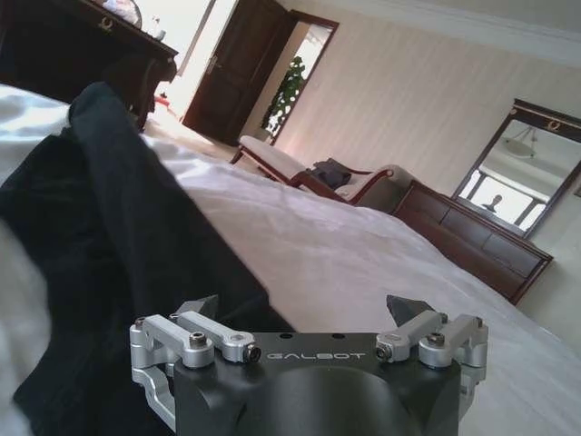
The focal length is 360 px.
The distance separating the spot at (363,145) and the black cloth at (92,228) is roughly 3.870 m.
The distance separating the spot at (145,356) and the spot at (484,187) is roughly 3.477 m.
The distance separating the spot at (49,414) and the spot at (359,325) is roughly 0.327 m.
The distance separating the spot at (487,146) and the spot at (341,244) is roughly 3.020 m.
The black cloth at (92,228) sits 0.303 m from the camera.
